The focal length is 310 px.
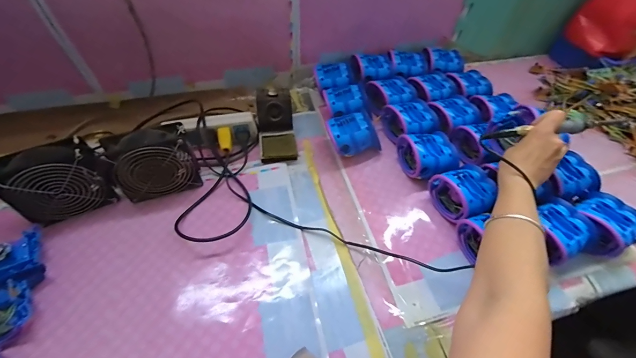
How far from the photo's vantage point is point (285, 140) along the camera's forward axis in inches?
23.82

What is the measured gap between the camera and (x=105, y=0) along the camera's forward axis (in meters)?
0.632

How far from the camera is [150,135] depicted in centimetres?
45.8

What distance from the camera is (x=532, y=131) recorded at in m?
0.444

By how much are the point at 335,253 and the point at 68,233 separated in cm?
41.9

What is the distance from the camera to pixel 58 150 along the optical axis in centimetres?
43.7

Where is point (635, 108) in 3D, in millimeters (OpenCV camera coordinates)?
(675, -150, 655)

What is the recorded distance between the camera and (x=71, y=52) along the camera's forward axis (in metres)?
0.632

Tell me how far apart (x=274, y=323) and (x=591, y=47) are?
956 mm

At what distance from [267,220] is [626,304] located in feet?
3.208

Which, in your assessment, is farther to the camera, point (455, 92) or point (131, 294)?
point (455, 92)

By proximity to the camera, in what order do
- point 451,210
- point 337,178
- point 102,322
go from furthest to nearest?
point 337,178
point 451,210
point 102,322

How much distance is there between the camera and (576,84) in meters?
0.736

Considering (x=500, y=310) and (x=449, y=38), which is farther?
(x=449, y=38)

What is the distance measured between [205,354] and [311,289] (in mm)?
155

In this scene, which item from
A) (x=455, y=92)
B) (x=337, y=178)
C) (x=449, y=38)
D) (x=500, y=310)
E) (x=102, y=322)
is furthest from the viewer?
(x=449, y=38)

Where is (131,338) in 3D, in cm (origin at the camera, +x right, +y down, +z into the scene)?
(-23.8, 20.4, 39.3)

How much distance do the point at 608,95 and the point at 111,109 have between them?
1.063 meters

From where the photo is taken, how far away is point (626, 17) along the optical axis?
680mm

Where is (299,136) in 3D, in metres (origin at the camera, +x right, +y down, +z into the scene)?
(-0.039, -0.089, 0.642)

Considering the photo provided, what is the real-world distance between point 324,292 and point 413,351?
136mm

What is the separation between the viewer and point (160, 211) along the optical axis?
1.679 feet

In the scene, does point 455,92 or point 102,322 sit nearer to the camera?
point 102,322
